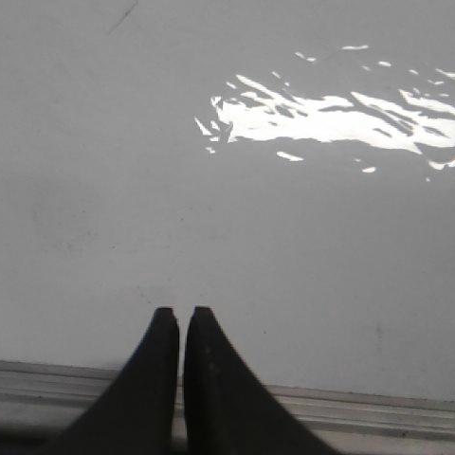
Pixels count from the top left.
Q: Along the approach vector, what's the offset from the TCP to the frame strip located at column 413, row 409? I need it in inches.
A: 0.8in
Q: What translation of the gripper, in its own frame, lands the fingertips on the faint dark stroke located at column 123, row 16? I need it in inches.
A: Left 0.9in; up 3.1in; forward 3.8in
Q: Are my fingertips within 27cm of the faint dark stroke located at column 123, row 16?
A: Yes
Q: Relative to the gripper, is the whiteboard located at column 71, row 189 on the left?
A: Yes
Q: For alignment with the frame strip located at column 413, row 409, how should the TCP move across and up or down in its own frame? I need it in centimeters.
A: Right 7.4cm; down 4.2cm
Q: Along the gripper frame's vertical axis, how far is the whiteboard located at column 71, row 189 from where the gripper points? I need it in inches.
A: Up 0.8in
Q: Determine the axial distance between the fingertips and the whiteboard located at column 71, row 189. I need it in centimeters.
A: 5.9cm
